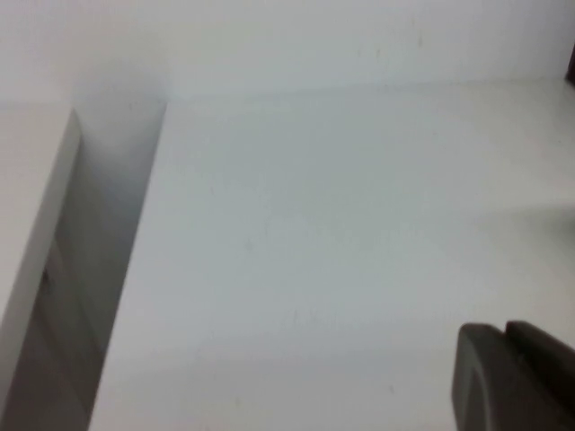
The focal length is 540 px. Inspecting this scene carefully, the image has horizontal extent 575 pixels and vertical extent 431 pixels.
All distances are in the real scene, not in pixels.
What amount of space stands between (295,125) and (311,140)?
0.035 m

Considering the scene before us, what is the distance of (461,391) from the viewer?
0.110 metres

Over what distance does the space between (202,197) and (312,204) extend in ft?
0.303

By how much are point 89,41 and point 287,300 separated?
366mm

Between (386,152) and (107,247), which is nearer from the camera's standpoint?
(386,152)

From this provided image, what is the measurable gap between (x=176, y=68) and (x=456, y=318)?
1.285 feet

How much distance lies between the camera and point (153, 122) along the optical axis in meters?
0.614

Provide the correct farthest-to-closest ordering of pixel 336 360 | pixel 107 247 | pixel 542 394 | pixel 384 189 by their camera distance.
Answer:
pixel 107 247, pixel 384 189, pixel 336 360, pixel 542 394

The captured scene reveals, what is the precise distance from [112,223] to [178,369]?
1.390ft

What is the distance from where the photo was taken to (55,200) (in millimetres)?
495

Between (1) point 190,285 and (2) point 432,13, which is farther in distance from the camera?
(2) point 432,13

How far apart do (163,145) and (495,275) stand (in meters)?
0.323

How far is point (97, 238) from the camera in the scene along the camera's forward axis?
716mm

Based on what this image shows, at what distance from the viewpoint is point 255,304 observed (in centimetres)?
35.7

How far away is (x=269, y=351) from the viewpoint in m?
0.327

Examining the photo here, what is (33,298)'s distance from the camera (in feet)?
1.355

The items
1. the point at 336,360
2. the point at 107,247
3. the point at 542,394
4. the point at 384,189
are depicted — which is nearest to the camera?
the point at 542,394

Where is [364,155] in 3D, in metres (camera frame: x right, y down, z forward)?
(0.073, -0.061, 0.496)

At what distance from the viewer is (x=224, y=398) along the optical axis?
0.302 metres

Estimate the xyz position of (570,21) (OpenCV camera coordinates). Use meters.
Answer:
(0.292, -0.206, 0.557)

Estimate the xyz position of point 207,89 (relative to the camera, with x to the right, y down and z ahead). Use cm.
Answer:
(-8.4, -14.5, 59.1)

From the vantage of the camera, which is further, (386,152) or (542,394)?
(386,152)

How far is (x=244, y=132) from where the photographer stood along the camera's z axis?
0.540m
